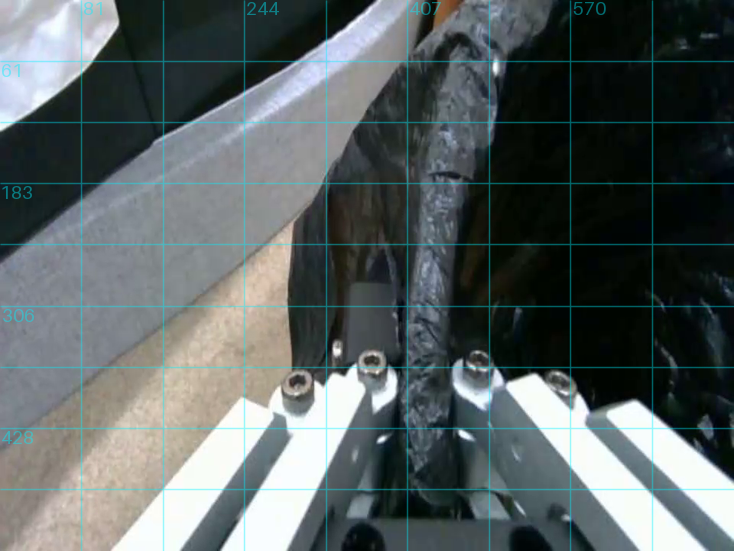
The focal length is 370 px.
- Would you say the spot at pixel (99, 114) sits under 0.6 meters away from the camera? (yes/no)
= yes
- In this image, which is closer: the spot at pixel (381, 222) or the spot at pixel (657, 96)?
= spot at pixel (381, 222)
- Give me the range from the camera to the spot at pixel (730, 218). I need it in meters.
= 0.18
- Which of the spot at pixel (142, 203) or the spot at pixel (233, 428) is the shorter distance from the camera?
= spot at pixel (233, 428)
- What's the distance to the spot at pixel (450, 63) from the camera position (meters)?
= 0.12
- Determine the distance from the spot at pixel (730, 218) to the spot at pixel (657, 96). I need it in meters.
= 0.06
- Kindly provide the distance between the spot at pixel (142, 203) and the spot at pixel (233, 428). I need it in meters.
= 0.41
